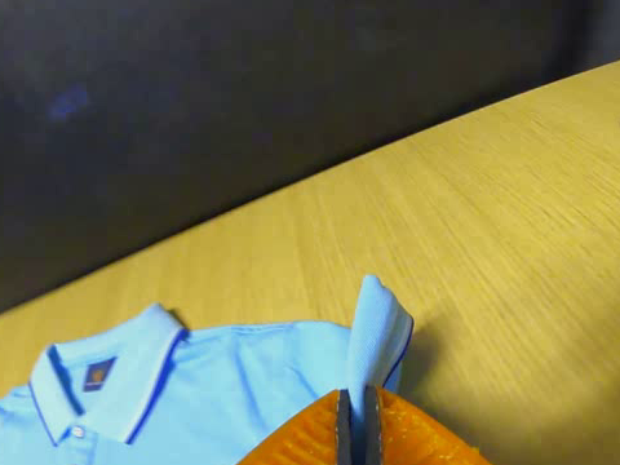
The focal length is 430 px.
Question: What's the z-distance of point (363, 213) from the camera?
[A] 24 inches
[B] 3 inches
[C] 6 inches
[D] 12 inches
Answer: [D] 12 inches

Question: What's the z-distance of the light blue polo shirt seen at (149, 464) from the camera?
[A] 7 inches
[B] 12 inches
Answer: [A] 7 inches

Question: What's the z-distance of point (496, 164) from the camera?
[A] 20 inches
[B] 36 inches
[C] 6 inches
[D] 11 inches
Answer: [D] 11 inches

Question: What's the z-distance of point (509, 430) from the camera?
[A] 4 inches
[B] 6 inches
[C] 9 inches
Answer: [B] 6 inches

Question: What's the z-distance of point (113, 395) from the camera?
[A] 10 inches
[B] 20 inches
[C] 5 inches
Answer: [A] 10 inches

